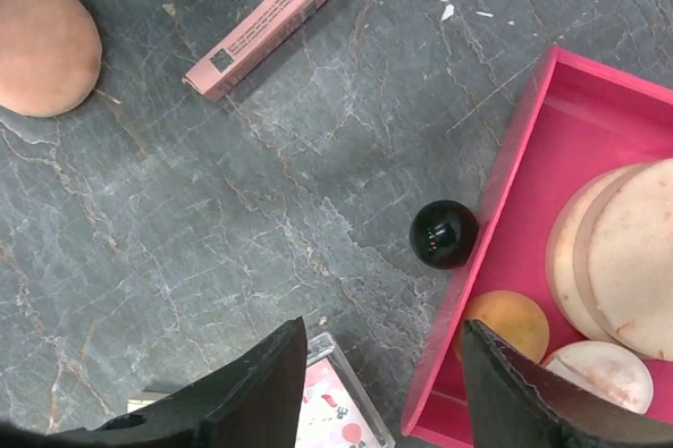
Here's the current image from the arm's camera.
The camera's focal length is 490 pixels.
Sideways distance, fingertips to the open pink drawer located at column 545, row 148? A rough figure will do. 3 inches right
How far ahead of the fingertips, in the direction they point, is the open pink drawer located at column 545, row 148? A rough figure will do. 4 inches
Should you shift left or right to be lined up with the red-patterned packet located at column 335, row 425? left
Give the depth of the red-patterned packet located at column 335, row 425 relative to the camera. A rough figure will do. 9 inches
